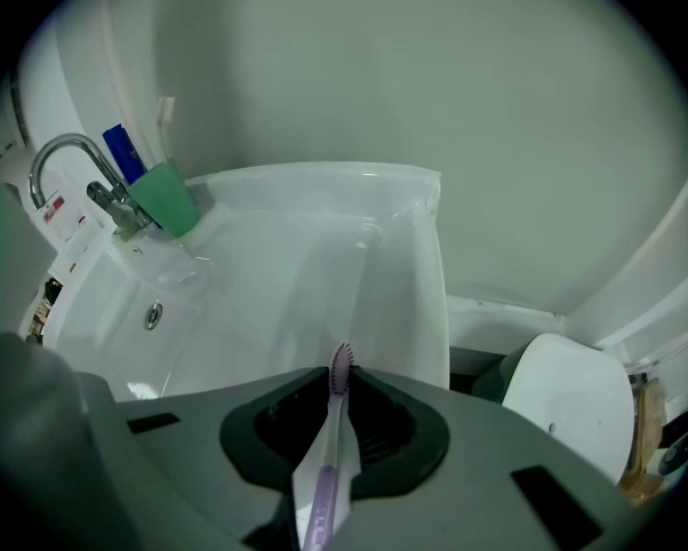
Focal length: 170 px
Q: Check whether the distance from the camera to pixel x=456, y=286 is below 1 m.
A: yes
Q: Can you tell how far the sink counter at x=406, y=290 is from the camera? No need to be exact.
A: about 0.13 m
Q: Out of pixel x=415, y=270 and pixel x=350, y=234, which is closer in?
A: pixel x=415, y=270
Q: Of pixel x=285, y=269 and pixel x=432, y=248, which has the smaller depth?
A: pixel x=432, y=248
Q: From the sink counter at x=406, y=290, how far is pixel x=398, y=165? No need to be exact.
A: about 0.13 m
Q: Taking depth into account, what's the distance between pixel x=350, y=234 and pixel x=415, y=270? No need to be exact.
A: about 0.08 m
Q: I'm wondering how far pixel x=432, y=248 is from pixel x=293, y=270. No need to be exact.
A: about 0.13 m
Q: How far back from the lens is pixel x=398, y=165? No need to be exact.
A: about 0.16 m
